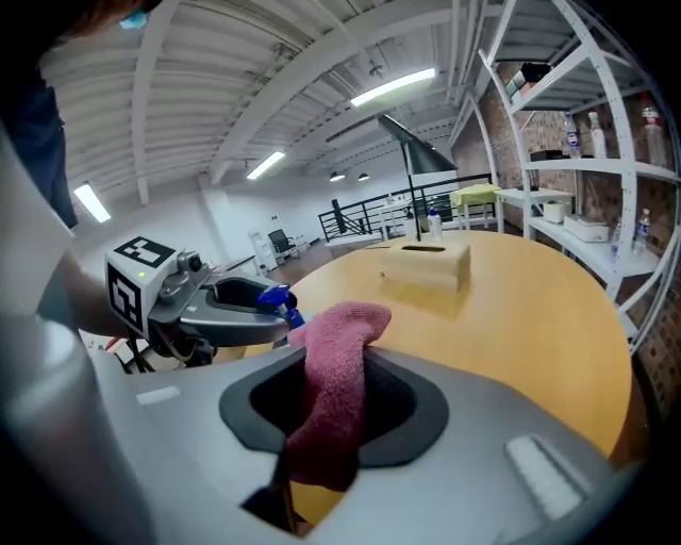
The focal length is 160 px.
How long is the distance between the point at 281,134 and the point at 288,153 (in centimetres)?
81.6

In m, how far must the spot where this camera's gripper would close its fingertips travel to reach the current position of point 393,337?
0.225

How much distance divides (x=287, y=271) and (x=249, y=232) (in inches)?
56.06

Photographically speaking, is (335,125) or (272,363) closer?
(272,363)

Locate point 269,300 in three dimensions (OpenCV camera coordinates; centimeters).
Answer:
(-6.5, 3.2, 14.5)

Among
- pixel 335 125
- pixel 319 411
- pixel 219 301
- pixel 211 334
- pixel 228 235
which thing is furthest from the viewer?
pixel 228 235

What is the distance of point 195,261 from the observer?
0.141 meters

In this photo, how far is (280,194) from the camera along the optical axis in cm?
429.8

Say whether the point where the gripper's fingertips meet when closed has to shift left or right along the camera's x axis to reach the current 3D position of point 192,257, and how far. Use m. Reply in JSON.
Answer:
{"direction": "left", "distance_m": 0.149}

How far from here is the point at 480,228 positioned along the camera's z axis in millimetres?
2208

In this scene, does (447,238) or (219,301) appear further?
(447,238)

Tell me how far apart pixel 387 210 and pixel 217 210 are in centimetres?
351.3

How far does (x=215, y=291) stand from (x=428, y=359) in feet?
1.022

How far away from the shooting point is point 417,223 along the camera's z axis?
542mm

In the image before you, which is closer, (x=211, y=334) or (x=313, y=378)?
(x=313, y=378)

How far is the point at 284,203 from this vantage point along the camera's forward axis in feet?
14.394

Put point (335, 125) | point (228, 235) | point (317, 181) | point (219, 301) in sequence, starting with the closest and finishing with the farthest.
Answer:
point (219, 301)
point (335, 125)
point (228, 235)
point (317, 181)

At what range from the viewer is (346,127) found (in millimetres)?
2702

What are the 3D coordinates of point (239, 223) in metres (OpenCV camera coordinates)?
(-2.327, -1.034, 3.400)

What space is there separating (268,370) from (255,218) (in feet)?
14.422

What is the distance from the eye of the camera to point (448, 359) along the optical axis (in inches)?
7.95

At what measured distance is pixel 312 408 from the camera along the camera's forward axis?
7.0cm

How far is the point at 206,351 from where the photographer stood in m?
0.111

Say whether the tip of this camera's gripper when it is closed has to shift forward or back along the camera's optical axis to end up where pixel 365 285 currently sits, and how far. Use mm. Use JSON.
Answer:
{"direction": "forward", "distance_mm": 389}

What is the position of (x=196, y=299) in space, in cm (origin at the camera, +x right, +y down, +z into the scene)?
(-13.4, 3.1, 12.2)

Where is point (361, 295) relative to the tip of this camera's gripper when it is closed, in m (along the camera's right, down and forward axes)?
(0.072, 0.029, 0.349)
